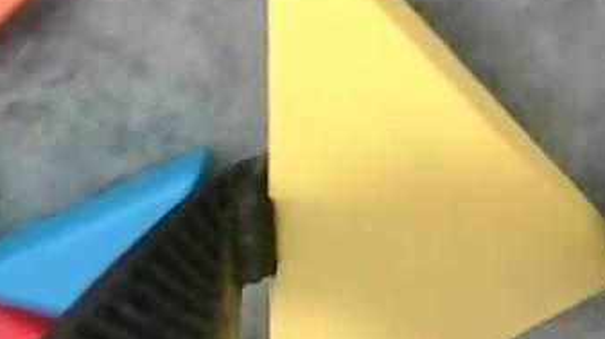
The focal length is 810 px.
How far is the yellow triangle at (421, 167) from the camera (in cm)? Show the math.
True size: about 3.8 cm
Edges: (270, 168), (557, 167)
Size in pixels = sqrt((557 - 270)^2 + (168 - 167)^2) = 287 px
Depth = focal length * true size / size in pixels = 810 * 3.8 / 287 = 10.7 cm
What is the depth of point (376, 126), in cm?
10.3
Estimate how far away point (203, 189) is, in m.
0.108
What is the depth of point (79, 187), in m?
0.125
